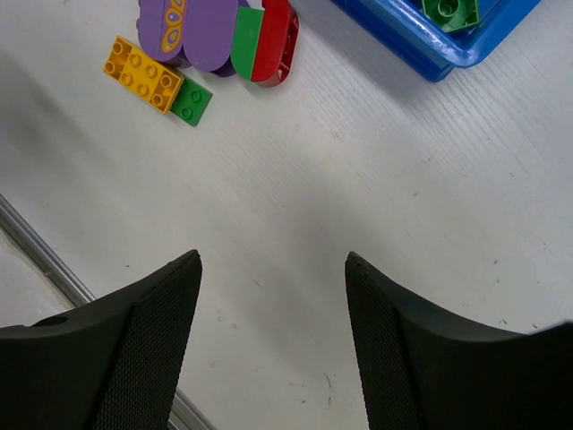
Q: In a mirror-image copy of this picture, where would the long green plastic brick at column 249, row 18 be relative to the yellow brick at column 152, row 81: right or left?
A: left
Q: Scanning sideways across the image, starting from which edge, left or right, would the small green brick at column 192, row 100 turn up sooner?
A: left
Q: Suppose the yellow brick at column 152, row 81 leans over sideways onto the long green plastic brick at column 249, row 18. Which side of the yellow brick at column 152, row 81 should be propped, right or left, camera's view?
A: right
Q: If this image were a map with north pointing up, which of the long green plastic brick at column 249, row 18 or the small green brick at column 192, row 100 would lie further north?
A: the long green plastic brick
